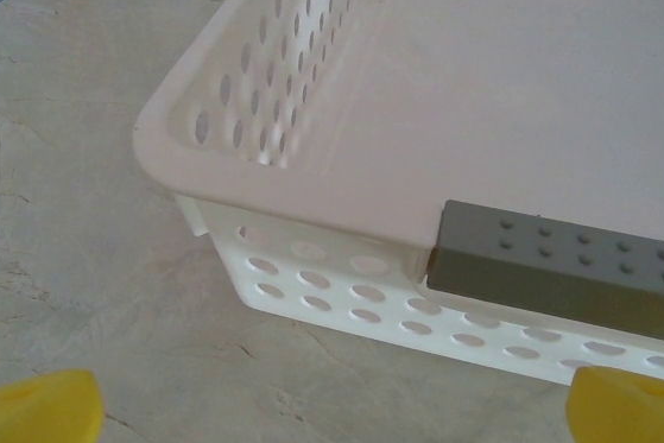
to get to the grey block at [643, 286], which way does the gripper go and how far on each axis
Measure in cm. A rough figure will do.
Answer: right by 5 centimetres, then up by 3 centimetres, then back by 0 centimetres
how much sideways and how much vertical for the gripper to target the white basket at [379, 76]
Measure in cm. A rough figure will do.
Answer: right by 2 centimetres, then up by 3 centimetres
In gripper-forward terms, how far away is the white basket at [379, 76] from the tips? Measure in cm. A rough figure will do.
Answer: 17 centimetres
